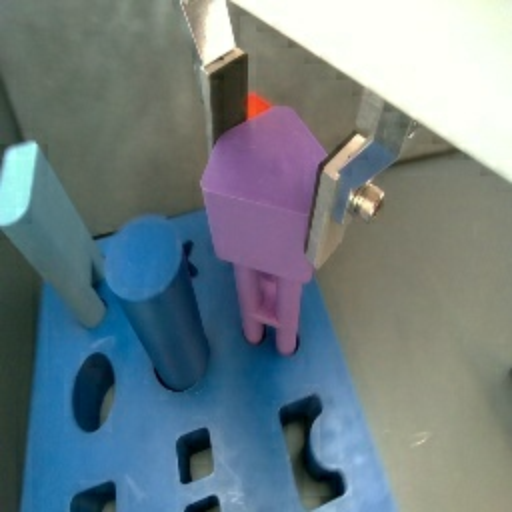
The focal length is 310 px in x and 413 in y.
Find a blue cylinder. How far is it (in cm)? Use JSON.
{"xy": [147, 267], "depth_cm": 15.8}
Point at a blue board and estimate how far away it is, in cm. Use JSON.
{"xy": [139, 457], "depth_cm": 20.8}
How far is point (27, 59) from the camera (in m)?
0.32
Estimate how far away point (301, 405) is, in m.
0.24
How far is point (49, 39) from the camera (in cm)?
31.7
